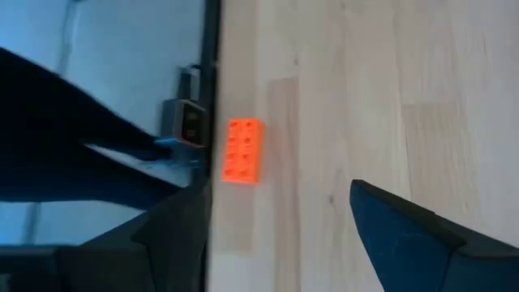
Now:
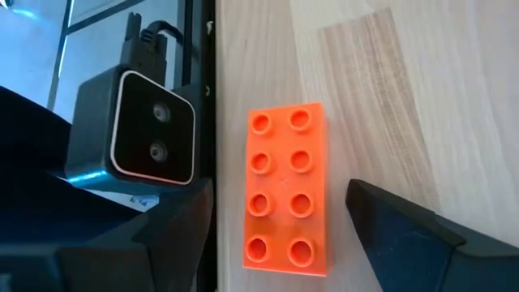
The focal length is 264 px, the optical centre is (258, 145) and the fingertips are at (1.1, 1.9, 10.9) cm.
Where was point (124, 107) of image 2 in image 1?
[182, 116]
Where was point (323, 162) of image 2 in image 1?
[256, 143]
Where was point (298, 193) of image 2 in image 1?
[246, 153]
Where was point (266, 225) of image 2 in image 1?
[232, 164]
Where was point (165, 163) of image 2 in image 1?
[194, 136]
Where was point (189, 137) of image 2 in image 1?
[203, 125]
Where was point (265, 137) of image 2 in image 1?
[235, 130]
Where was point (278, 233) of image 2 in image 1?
[236, 167]
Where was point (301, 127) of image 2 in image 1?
[249, 128]
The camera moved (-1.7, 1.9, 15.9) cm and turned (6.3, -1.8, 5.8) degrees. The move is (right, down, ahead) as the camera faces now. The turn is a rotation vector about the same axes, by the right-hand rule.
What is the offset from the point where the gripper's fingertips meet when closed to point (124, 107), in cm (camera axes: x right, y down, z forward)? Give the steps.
Same point in image 1: (182, 116)
Lens distortion: small
Corrected for the turn = (182, 116) rotated by (-6.3, 1.8, -5.8) degrees = (190, 153)
Shift in x = 190 - 124 = 66 px
Pixels from centre = 190 - 258 = -68 px
Depth = (focal length * move right - pixels from centre * move ahead) / shift = (264 * (-1.7) - (-68) * 15.9) / 66 = (-448.8 - (-1081.2)) / 66 = 632.4 / 66 = 9.6 cm
Right of the camera = (x - centre x) * depth / focal length = (124 - 258) * 9.6 / 264 = -4.9 cm
Down from the camera = (y - centre y) * depth / focal length = (107 - 145) * 9.6 / 264 = -1.4 cm
From the fingertips = (right, down, depth) - fingertips = (-4.9, -1.4, 9.6) - (1.1, 1.9, 10.9) = (-6.0, -3.3, -1.3) cm
Is that point where the fingertips would close? no
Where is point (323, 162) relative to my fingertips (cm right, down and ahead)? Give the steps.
Same point in image 1: (256, 143)
Lens distortion: small
Corrected for the turn = (256, 143) rotated by (-6.3, 1.8, -5.8) degrees = (266, 172)
Shift in x = 266 - 323 = -57 px
Pixels from centre = 266 - 258 = 8 px
Depth = (focal length * move right - pixels from centre * move ahead) / shift = (264 * (-1.7) - 8 * 15.9) / (-57) = (-448.8 - 127.2) / (-57) = -576 / (-57) = 10.1 cm
Right of the camera = (x - centre x) * depth / focal length = (323 - 258) * 10.1 / 264 = 2.5 cm
Down from the camera = (y - centre y) * depth / focal length = (162 - 145) * 10.1 / 264 = 0.7 cm
From the fingertips = (right, down, depth) - fingertips = (2.5, 0.7, 10.1) - (1.1, 1.9, 10.9) = (1.4, -1.2, -0.8) cm
Is that point where the fingertips would close? maybe
